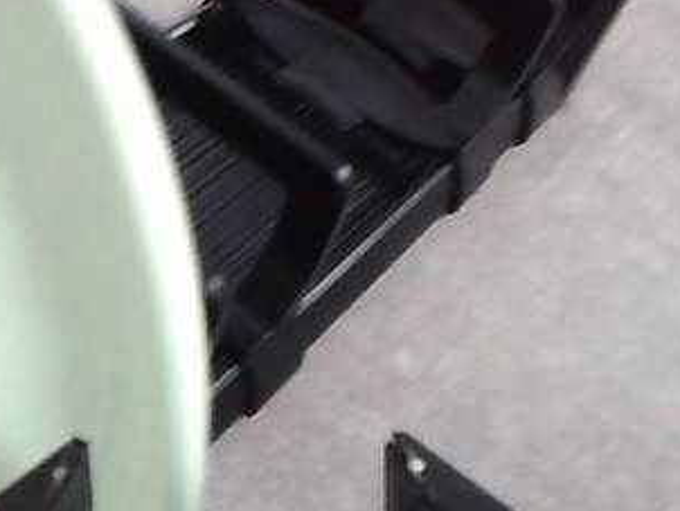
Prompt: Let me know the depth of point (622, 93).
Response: 42.8 cm

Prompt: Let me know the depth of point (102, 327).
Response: 13.8 cm

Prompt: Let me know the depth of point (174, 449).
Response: 12.5 cm

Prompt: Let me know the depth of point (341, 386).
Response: 30.6 cm

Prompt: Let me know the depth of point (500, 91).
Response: 34.7 cm

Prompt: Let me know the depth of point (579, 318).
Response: 34.6 cm

